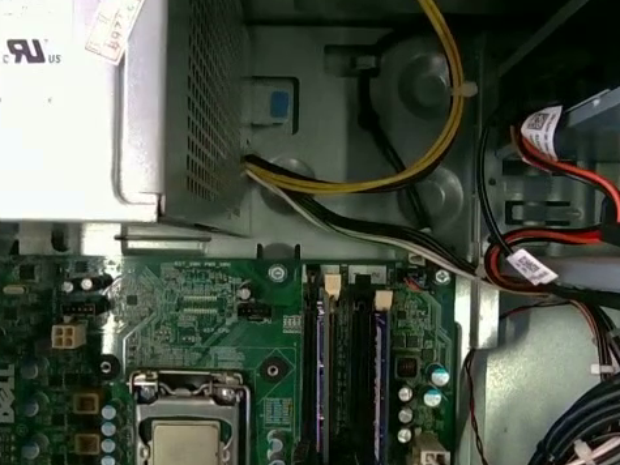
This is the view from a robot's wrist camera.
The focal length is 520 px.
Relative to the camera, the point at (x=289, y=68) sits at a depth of 9.6 inches.
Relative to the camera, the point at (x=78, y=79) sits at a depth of 3.5 inches.
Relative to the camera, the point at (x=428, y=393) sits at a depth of 8.6 inches.
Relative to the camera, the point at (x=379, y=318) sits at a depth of 8.4 inches.
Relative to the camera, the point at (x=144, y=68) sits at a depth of 3.5 inches.
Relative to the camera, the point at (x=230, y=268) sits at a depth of 9.0 inches.
